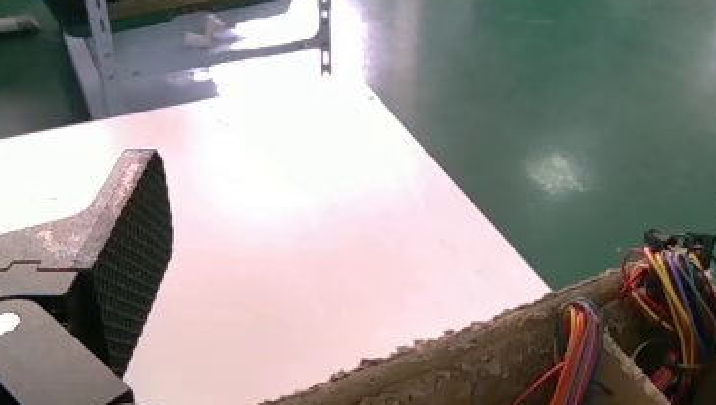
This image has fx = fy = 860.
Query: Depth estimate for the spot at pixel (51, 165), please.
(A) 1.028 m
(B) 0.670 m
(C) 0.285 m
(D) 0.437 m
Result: (A)
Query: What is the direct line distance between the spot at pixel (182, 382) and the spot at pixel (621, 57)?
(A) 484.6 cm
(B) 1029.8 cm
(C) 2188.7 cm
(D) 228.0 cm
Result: (D)
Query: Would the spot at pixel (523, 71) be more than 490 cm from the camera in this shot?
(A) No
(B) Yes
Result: (A)
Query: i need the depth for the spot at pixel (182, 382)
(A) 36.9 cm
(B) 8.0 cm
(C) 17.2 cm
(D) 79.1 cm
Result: (D)
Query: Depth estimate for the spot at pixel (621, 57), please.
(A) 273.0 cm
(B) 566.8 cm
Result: (A)
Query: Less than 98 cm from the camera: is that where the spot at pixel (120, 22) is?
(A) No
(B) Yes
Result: (A)
